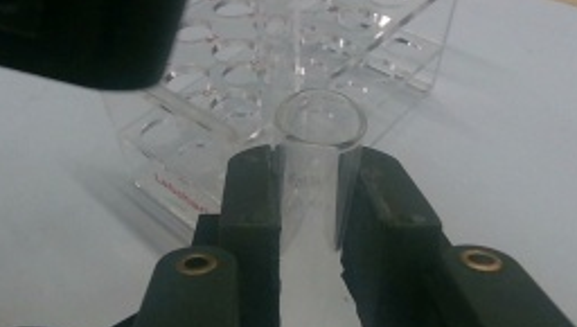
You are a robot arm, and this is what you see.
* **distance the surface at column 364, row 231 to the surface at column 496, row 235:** 15.3 cm
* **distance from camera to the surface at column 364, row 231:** 8.5 cm
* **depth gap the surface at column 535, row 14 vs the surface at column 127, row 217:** 12.0 cm
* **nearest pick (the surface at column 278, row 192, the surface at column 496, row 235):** the surface at column 278, row 192
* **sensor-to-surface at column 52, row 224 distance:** 22.1 cm
